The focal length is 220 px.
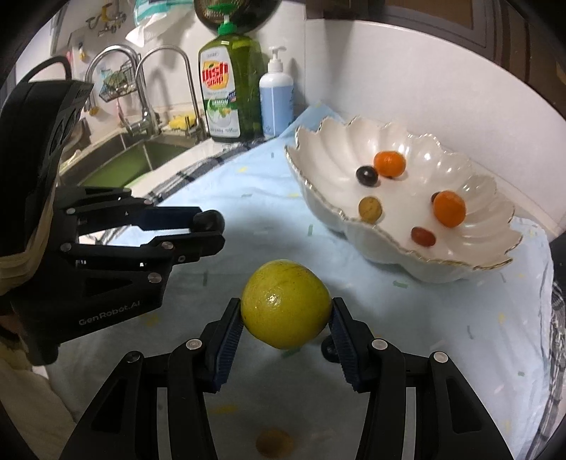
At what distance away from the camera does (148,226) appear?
13.6cm

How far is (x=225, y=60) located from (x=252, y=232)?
0.30 metres

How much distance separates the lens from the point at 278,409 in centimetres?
11.2

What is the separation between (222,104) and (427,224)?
0.37m

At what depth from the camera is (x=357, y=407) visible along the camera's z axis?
0.361 ft

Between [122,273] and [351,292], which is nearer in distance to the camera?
[122,273]

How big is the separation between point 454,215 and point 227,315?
25.0 cm

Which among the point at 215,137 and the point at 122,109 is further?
the point at 122,109

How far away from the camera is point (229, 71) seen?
267mm

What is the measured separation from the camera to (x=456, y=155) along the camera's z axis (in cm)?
23.6

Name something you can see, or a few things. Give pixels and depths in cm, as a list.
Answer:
- dish soap (226,88): 29.2 cm
- lemon (286,304): 9.7 cm
- bowl (389,247): 12.7 cm
- plum (208,220): 15.0 cm
- cloth (247,184): 27.1 cm
- sink (138,155): 55.3 cm

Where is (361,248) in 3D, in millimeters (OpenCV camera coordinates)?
(58, 4, 163)

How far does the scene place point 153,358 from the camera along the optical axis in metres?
0.07

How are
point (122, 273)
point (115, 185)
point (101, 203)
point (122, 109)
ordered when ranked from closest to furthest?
point (122, 273) < point (101, 203) < point (115, 185) < point (122, 109)

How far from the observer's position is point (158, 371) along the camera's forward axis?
62 millimetres

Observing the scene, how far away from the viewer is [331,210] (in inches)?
5.91

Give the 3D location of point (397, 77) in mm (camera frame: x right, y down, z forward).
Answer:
(174, -262, 234)

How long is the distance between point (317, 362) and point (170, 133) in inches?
26.00
